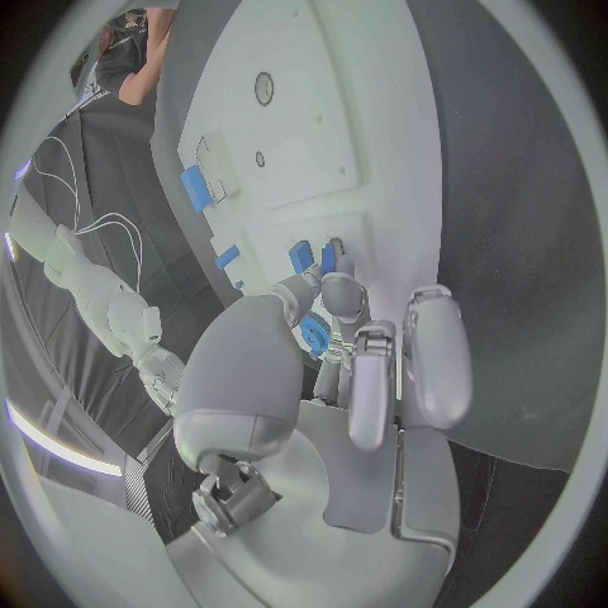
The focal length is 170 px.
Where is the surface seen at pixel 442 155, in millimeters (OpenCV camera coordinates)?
(73, -65, 62)

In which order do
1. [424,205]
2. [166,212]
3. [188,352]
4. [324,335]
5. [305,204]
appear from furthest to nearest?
[188,352]
[166,212]
[324,335]
[305,204]
[424,205]

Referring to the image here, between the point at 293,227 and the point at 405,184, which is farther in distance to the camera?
the point at 293,227

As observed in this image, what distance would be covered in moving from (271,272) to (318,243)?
114mm

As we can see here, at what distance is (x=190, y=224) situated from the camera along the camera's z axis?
1.436 feet

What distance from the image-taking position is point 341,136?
8.4 cm

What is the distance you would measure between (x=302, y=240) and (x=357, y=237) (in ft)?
0.194

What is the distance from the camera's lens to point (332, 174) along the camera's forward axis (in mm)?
102

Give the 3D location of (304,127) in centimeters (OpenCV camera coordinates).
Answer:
(-0.2, -9.7, 9.2)

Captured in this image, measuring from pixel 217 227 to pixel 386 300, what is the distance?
1.035ft

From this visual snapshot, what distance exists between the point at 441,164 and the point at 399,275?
7.0cm

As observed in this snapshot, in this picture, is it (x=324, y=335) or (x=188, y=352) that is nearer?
(x=324, y=335)

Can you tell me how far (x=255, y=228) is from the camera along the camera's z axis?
21.0 cm

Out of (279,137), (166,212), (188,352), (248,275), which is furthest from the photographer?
(188,352)

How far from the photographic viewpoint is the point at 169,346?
1004 mm

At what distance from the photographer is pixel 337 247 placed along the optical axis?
13.2 centimetres

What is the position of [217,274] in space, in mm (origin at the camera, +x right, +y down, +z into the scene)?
(-295, -83, 512)

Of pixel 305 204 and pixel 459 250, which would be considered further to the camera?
pixel 305 204

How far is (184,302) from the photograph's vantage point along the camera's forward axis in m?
1.064

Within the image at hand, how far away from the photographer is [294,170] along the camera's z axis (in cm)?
11.8

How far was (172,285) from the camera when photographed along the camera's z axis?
96.7 cm

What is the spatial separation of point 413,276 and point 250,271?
232 mm
